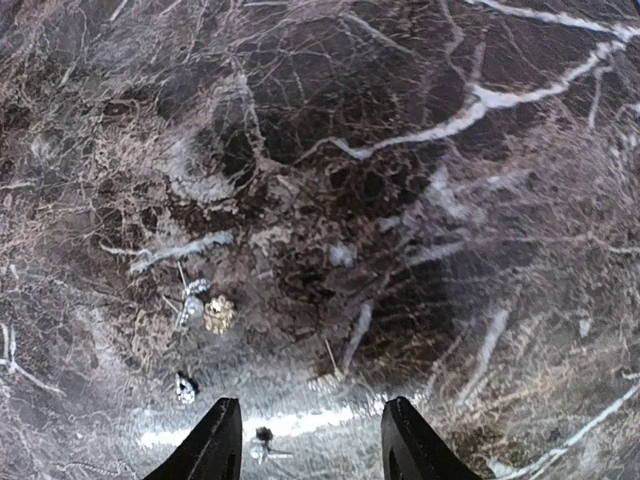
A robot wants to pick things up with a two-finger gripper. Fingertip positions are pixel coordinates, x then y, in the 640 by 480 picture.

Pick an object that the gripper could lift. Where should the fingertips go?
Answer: [[172, 270], [247, 344]]

